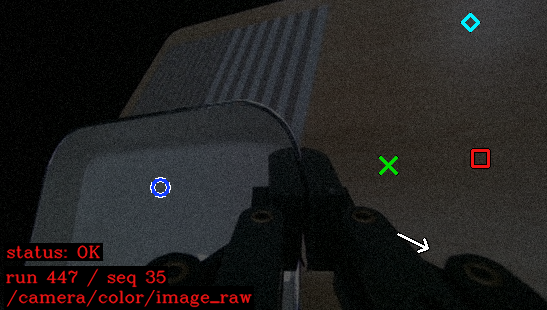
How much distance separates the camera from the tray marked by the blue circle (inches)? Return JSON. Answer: {"answer_in": 6.5}
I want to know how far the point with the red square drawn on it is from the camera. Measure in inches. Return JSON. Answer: {"answer_in": 7.9}
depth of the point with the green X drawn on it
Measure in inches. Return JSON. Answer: {"answer_in": 8.9}
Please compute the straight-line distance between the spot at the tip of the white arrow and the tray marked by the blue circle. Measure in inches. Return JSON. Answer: {"answer_in": 6.9}
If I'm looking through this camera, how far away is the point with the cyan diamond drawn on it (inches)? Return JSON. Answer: {"answer_in": 10.5}
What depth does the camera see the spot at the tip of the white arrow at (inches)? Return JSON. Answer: {"answer_in": 7.3}
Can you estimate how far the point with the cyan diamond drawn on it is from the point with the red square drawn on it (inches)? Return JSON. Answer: {"answer_in": 5.9}
